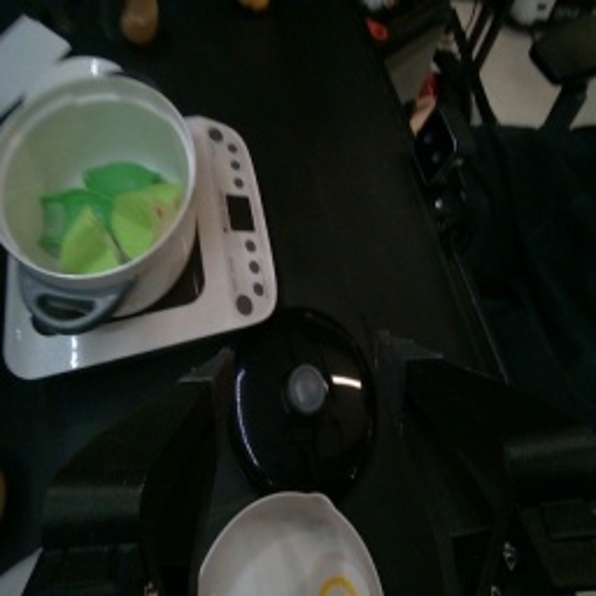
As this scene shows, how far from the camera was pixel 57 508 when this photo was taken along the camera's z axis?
6.8cm

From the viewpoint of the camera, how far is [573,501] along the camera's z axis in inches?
2.84

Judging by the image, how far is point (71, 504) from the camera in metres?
0.069

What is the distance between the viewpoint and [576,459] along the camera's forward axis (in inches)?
2.84

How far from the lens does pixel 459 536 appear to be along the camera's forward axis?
0.100 meters

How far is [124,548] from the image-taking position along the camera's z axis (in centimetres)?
6.8

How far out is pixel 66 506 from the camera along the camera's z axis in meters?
0.068

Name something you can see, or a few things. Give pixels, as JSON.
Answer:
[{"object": "pot lid", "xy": [308, 399]}, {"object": "white bowl", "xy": [280, 548]}, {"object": "white scale", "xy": [229, 222]}]
